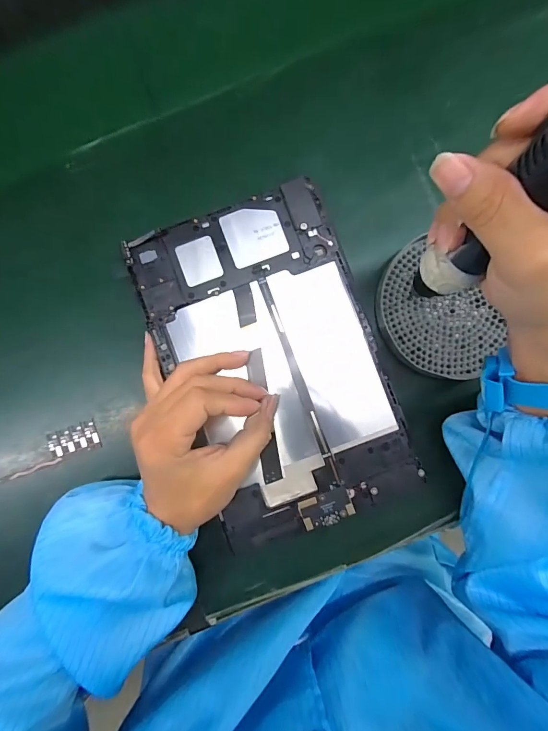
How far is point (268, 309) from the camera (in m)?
0.265
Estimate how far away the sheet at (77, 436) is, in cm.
29.2
